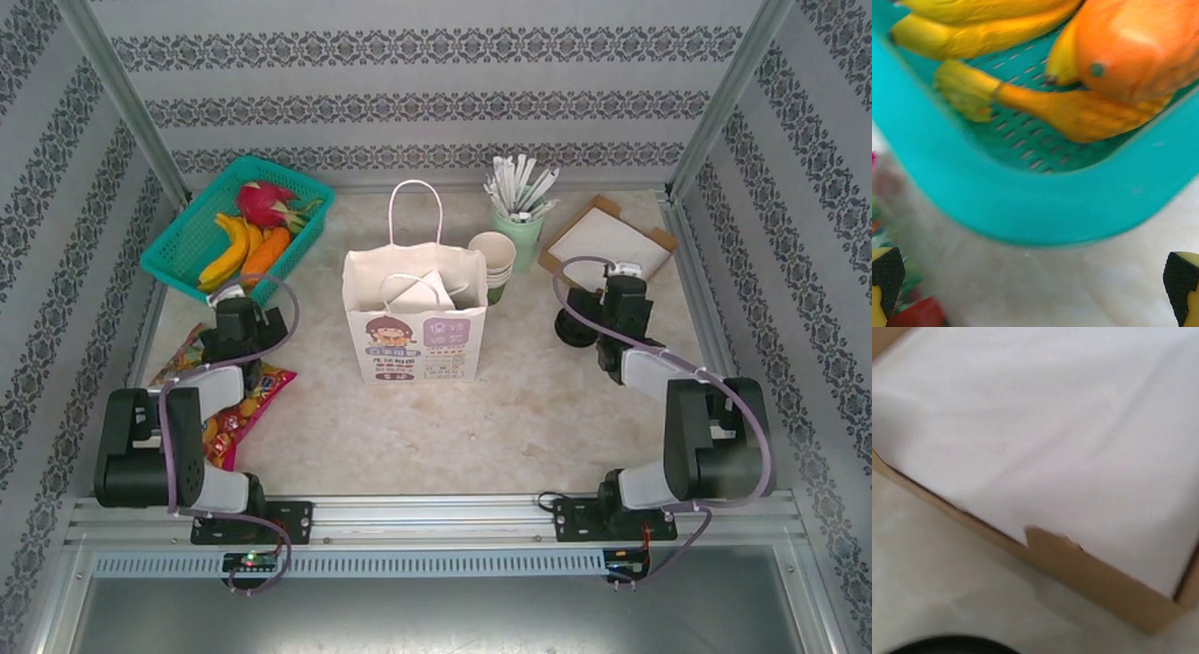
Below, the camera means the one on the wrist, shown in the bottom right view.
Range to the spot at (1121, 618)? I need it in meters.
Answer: Roughly 0.168 m.
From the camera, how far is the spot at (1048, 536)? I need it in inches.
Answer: Roughly 5.2 in.
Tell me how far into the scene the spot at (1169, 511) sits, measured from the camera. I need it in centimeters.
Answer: Roughly 17.1 cm.
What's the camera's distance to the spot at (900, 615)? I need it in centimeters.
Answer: Roughly 17.5 cm.
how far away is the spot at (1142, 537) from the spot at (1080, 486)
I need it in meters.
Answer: Roughly 0.037 m.
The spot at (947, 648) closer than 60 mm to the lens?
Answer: No.
